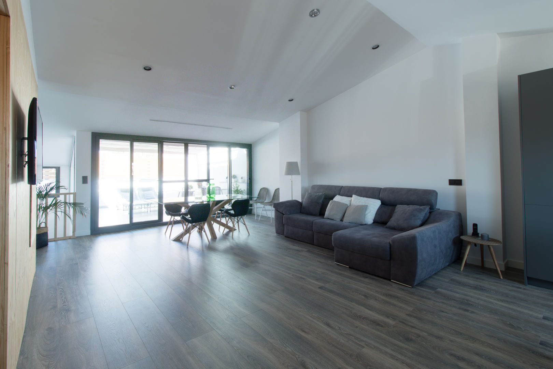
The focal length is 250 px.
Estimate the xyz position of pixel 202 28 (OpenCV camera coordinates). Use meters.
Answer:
(-0.85, -1.78, 2.86)

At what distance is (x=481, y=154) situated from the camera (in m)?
3.24

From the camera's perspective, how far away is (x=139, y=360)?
1.64 meters

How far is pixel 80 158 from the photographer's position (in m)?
5.24

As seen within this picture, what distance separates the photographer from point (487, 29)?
312 centimetres

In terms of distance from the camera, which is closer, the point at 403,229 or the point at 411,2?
the point at 411,2

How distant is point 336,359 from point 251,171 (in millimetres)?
6744

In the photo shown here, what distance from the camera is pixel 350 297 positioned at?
247 cm

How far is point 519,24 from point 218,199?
492cm

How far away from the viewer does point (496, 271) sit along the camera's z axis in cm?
307

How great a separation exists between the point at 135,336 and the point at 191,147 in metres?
5.62

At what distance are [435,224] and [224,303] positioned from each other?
258 cm

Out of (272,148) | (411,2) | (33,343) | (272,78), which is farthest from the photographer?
(272,148)

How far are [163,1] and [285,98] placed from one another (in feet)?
9.43

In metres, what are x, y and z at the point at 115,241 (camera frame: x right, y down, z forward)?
(-3.08, 1.09, 4.77)

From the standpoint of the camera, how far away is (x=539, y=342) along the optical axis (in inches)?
70.1

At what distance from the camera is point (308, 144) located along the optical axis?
5.92 m

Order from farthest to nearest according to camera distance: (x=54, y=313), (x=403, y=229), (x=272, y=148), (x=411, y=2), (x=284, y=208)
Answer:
(x=272, y=148)
(x=284, y=208)
(x=403, y=229)
(x=411, y=2)
(x=54, y=313)

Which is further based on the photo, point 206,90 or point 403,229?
point 206,90

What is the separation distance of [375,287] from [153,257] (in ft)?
10.3

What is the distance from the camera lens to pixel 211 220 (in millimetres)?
5184

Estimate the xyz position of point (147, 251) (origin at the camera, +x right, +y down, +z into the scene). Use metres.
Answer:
(-2.10, 1.10, 4.08)

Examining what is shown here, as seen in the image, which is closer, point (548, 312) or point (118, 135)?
point (548, 312)
